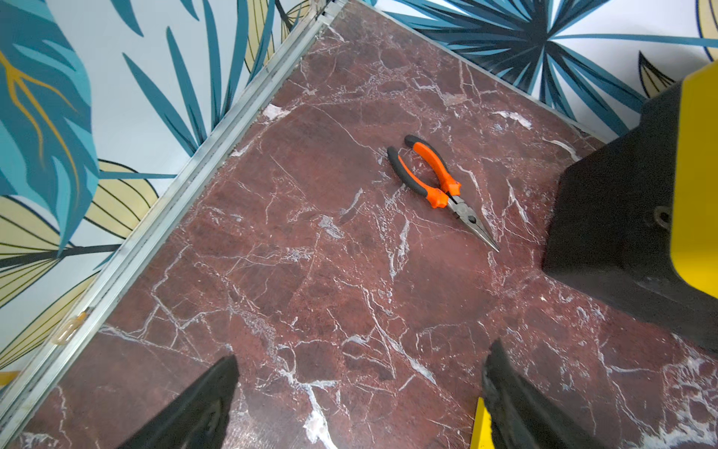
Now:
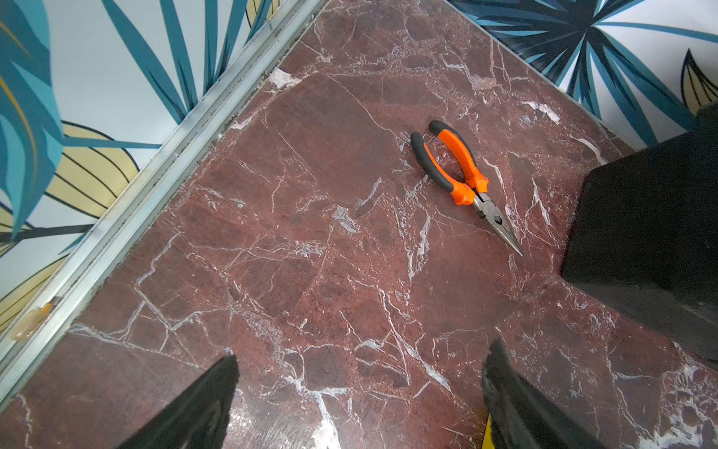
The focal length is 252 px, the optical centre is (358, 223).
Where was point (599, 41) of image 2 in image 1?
[557, 52]
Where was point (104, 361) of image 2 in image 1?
[125, 356]
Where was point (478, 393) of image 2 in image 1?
[464, 387]
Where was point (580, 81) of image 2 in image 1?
[549, 89]
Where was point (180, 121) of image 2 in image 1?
[192, 154]
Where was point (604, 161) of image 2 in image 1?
[578, 158]
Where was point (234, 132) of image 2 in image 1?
[233, 158]
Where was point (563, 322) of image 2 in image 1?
[549, 316]
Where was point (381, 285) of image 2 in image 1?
[364, 285]
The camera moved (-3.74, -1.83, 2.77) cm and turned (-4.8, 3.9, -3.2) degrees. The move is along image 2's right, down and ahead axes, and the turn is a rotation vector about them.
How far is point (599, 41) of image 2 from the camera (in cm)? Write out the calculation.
Match in image 1: (557, 52)
Lens distortion: small, but non-square pixels can throw off triangulation
Depth by eye ~ 29.6 cm
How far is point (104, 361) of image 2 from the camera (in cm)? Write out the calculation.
Match in image 1: (125, 356)
Lens distortion: small, but non-square pixels can throw off triangulation
Depth by eye ~ 20.2 cm
